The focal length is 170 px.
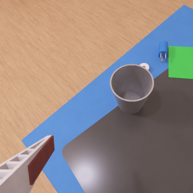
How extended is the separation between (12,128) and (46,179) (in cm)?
46.1

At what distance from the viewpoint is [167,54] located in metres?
0.475

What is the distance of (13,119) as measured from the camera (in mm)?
1347

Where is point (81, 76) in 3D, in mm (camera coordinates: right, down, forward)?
(-120, -164, 1433)

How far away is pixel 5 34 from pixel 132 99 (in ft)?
5.926

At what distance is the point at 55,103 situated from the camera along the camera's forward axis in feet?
4.441

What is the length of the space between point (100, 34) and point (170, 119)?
4.531 ft

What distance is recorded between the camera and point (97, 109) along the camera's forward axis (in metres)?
0.433

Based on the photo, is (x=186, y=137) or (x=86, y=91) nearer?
(x=186, y=137)

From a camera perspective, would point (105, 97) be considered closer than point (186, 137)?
No

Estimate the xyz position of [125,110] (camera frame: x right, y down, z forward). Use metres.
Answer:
(0.066, 0.031, 0.390)

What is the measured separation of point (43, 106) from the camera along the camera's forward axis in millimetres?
1359

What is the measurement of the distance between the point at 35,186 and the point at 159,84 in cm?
104.7

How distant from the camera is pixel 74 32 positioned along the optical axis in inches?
66.03

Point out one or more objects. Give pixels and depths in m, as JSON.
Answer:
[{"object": "tile", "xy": [189, 63], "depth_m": 0.449}, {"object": "plug", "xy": [162, 50], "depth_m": 0.448}, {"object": "cup", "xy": [131, 86], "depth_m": 0.418}]

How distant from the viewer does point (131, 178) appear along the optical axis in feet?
1.153

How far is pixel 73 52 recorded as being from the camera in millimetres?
1562
